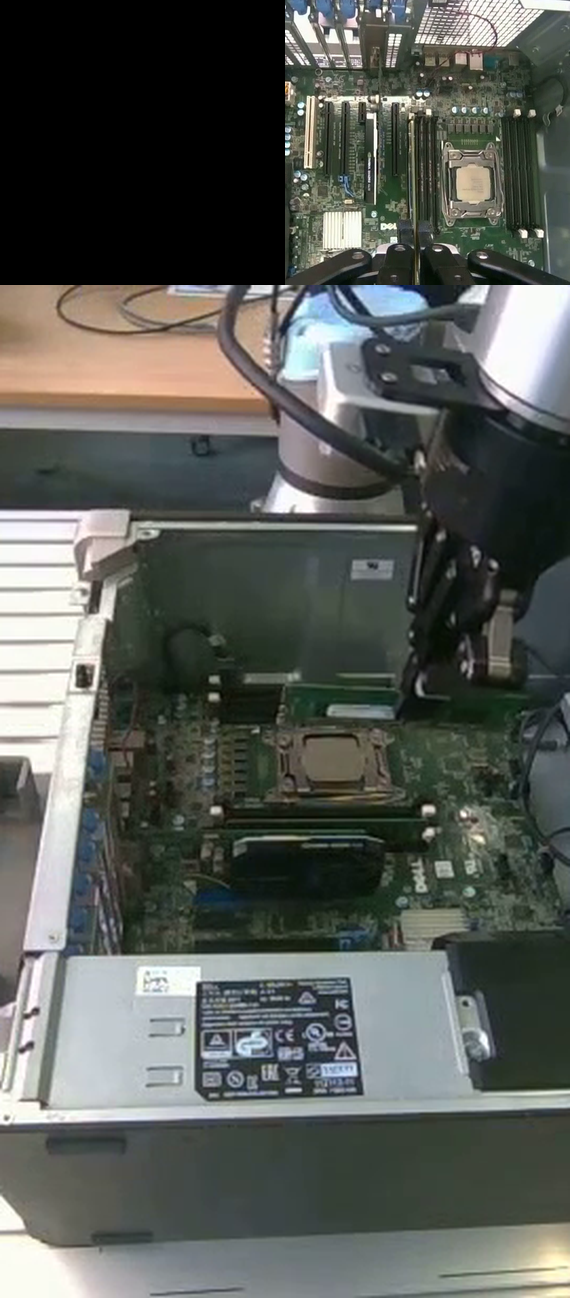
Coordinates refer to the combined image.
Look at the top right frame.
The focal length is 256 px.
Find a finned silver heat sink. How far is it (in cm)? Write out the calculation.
Position in the image: (341, 229)
Edge pixels: (323, 230), (361, 230)
Span in the image = 361 − 323 = 38 px
Actual span ≈ 4.4 cm
Distance = focal length × actual span / span in the image = 256 × 4.4 / 38 = 29.6 cm
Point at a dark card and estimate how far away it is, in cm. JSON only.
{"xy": [370, 163], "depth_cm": 24.4}
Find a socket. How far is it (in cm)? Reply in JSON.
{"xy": [473, 183], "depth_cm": 31.3}
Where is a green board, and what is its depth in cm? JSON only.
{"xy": [446, 94], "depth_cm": 33.1}
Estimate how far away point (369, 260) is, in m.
0.105
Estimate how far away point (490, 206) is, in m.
0.312
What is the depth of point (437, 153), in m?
0.321
